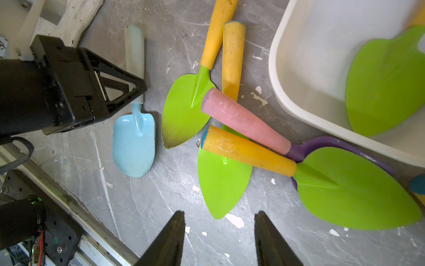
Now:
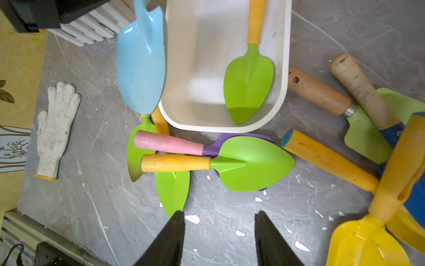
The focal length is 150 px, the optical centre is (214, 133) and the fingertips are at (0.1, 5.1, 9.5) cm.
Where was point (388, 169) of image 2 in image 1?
out of view
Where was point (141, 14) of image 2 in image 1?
out of view
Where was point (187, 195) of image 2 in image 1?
[242, 194]
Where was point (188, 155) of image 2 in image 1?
[269, 150]
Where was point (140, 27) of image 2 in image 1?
out of view
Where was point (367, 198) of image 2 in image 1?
out of view
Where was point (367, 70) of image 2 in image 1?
out of view
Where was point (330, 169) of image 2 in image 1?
out of view
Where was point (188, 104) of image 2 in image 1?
[289, 73]
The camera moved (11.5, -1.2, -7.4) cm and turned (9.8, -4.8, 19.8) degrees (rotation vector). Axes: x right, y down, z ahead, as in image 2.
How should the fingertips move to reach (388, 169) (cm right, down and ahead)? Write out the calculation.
Match in image 1: out of view, so can't triangulate
Depth by eye: about 14.4 cm
Right of the camera: about 16.8 cm
Down from the camera: about 3.2 cm
From the fingertips = (right, down, depth) - fingertips = (16.8, 3.2, 14.4) - (0.1, 5.1, 9.5) = (16.7, -1.9, 4.9) cm
If I closed now, would that point be between the fingertips? no
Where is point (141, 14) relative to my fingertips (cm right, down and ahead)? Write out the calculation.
Match in image 1: out of view, so can't triangulate
Depth by eye: about 13.5 cm
Right of the camera: about -6.7 cm
Down from the camera: about -10.1 cm
From the fingertips = (right, down, depth) - fingertips = (-6.7, -10.1, 13.5) - (0.1, 5.1, 9.5) = (-6.8, -15.2, 4.0) cm
If I closed now, would that point be between the fingertips? no
